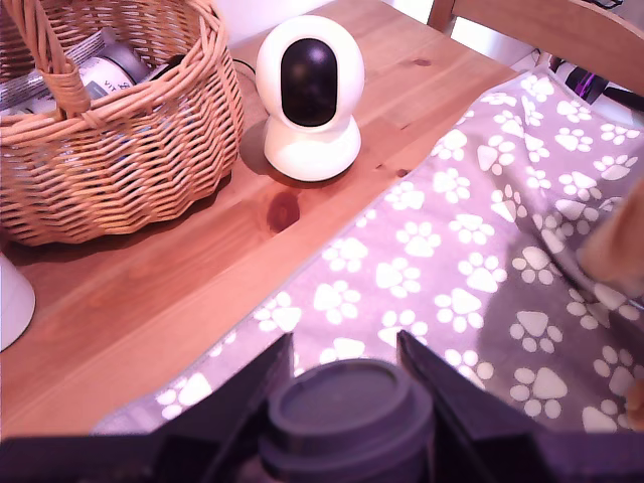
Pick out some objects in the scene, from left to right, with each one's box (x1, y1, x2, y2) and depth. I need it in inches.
1. wicker basket: [0, 0, 243, 246], 10.8 in
2. white cylindrical container: [3, 43, 150, 114], 14.5 in
3. paw print cloth: [97, 70, 644, 433], 13.2 in
4. white security camera: [256, 15, 364, 181], 12.0 in
5. wooden chair: [428, 0, 644, 96], 19.4 in

